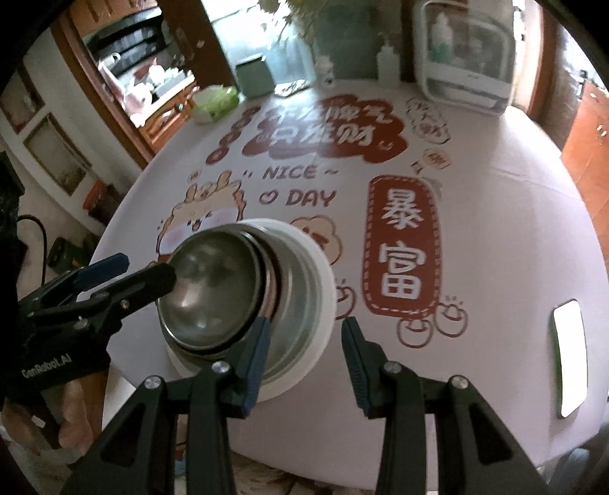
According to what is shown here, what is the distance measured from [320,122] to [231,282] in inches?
15.82

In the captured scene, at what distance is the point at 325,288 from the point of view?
0.778 ft

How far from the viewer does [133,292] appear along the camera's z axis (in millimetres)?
92

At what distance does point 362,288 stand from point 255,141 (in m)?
0.382

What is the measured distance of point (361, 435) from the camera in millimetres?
177

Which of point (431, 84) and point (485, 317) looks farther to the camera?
point (431, 84)

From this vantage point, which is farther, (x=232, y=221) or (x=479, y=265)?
(x=232, y=221)

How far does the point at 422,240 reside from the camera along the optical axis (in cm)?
26.0

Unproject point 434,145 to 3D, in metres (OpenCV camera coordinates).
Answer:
(0.235, -0.213, 0.337)

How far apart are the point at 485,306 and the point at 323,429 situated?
222mm

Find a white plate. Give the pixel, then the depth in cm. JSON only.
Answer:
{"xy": [324, 305], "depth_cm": 22.9}

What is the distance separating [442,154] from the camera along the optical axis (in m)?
0.322

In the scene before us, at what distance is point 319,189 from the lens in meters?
0.332

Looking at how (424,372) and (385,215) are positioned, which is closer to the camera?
(424,372)

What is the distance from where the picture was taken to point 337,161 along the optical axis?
355 mm

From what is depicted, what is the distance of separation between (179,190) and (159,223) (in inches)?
3.32

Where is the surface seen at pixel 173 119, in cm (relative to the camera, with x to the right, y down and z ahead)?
(-94.5, -102.6, 123.8)

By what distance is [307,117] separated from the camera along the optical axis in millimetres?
449
